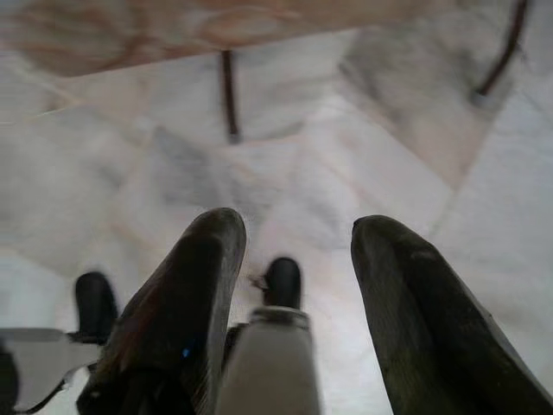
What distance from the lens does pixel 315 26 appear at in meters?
0.39

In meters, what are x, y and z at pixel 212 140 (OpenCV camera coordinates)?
(-0.120, -0.121, 0.656)

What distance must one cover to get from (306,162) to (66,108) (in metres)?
0.48

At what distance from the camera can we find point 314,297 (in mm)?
646

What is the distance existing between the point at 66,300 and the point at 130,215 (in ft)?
0.65

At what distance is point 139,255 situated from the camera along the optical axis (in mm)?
650

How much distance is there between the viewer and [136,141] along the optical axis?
65.8 centimetres

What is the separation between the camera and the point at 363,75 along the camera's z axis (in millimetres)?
662

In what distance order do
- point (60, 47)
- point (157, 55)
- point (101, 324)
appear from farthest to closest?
point (101, 324)
point (157, 55)
point (60, 47)

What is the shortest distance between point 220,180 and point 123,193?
185 millimetres

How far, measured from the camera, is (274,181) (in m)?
0.65

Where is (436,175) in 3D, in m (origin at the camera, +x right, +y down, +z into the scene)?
(0.306, -0.056, 0.654)

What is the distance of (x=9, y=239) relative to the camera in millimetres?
653

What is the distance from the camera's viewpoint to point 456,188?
0.65 m

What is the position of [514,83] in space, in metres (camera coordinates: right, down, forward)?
(0.458, -0.232, 0.656)

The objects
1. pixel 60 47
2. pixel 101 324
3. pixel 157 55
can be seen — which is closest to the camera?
pixel 60 47

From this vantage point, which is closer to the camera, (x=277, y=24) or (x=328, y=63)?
(x=277, y=24)

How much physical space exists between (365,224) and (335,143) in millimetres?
581

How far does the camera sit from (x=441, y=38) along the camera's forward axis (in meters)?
0.66

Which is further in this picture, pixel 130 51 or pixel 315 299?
pixel 315 299

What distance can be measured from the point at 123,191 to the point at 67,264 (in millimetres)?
171

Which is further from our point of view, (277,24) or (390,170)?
(390,170)

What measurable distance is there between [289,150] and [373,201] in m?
0.19
